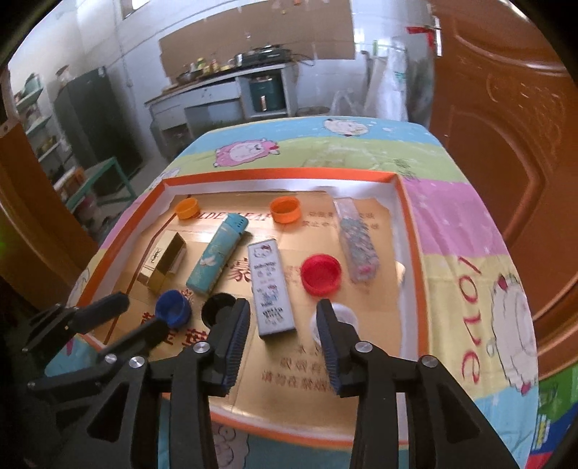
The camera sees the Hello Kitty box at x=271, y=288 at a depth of 0.156 m.
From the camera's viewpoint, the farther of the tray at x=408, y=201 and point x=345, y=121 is point x=345, y=121.
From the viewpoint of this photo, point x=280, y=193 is 0.247 m away.
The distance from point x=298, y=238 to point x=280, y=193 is 0.074 m.
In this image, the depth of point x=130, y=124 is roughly 1.929 m.
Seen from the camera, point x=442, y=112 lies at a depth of 0.569 m.
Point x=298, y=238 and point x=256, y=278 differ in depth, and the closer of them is point x=256, y=278.
